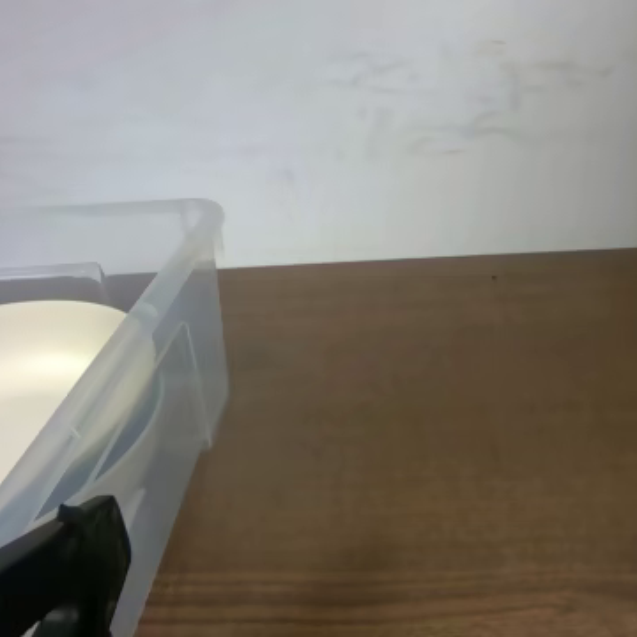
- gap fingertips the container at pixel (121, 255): 0.366m
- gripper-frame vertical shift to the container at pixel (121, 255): down by 0.055m
